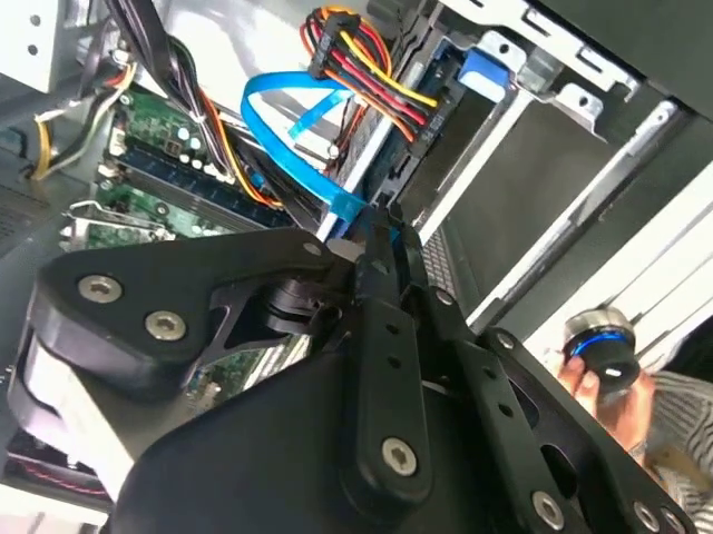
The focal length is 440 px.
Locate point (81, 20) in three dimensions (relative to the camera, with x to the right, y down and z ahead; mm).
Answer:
(-136, -122, 218)

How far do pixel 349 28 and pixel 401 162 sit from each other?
2.08 inches

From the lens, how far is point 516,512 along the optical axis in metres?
0.063

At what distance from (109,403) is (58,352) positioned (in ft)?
0.037

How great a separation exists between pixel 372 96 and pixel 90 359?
13.1 cm

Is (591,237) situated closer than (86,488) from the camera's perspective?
Yes

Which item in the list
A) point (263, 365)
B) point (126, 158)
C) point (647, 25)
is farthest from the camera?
point (263, 365)

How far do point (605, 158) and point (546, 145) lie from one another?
0.236ft

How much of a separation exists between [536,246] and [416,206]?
0.052m

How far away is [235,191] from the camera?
324 mm

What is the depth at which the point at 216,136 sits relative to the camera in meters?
0.254

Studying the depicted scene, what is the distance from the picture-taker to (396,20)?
0.278 meters

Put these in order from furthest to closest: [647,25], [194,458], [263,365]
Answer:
[263,365] → [647,25] → [194,458]

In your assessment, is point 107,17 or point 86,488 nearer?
point 107,17

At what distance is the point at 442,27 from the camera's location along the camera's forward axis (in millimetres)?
163

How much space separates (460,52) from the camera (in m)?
0.159

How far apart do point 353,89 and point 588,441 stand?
0.437ft

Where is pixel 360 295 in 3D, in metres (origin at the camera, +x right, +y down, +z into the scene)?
(0.001, 0.007, 0.100)

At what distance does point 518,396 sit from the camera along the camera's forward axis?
0.109 meters

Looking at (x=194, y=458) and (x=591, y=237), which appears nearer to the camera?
(x=194, y=458)

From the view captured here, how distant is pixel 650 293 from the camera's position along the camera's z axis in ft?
1.323

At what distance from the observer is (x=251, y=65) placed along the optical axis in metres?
0.303

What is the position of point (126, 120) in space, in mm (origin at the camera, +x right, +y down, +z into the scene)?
(-160, -102, 308)
